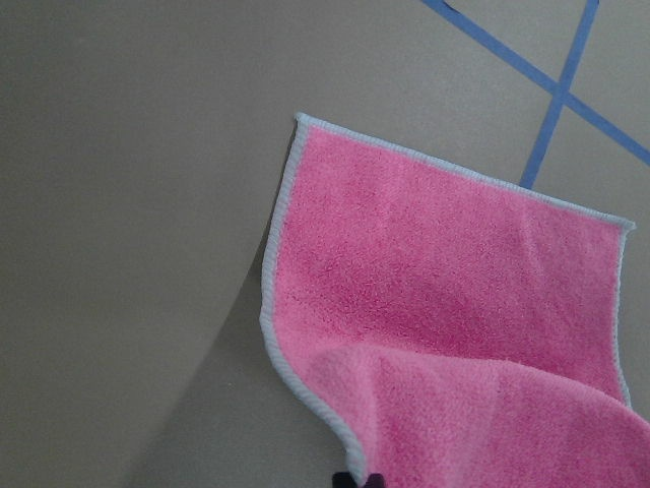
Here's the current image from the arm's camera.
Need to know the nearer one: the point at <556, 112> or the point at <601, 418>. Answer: The point at <601, 418>
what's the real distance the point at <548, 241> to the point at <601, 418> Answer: About 11.0 cm
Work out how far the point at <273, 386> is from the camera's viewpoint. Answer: About 25.4 cm
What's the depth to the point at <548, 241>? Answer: About 30.7 cm
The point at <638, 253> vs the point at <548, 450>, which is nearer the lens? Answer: The point at <548, 450>
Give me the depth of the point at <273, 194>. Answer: About 26.0 cm
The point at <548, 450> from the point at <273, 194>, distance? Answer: About 20.2 cm
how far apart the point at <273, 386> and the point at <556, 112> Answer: About 25.7 cm
